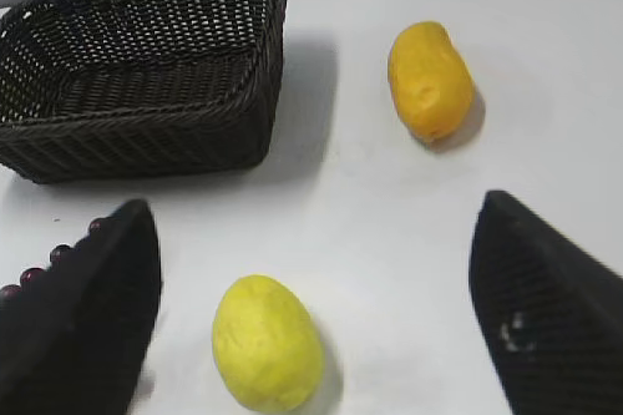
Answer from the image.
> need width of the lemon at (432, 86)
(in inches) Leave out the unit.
2.3
